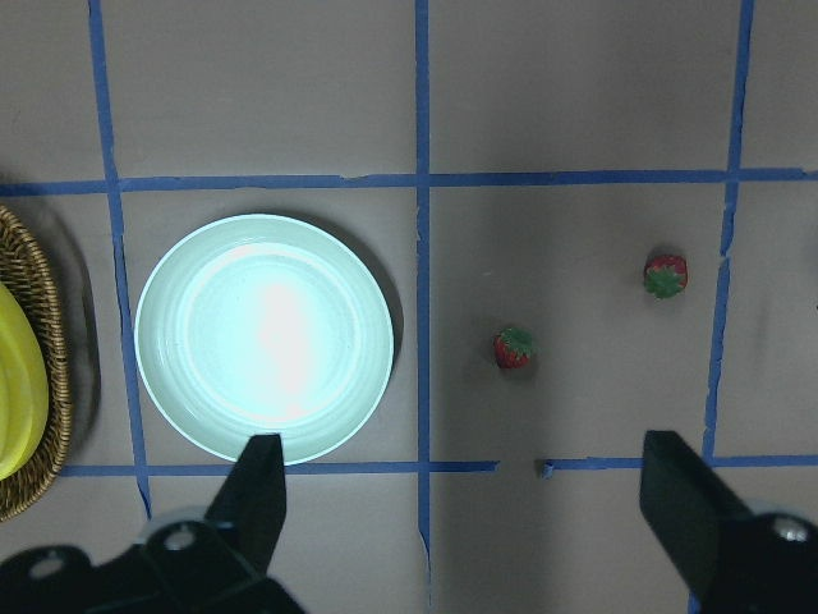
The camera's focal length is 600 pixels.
Input: Measure how far the plate seen at [265, 325] is from the gripper's fingertips. I need it in m.
Output: From the fingertips, the distance to the plate seen at [265, 325] comes to 0.341 metres.
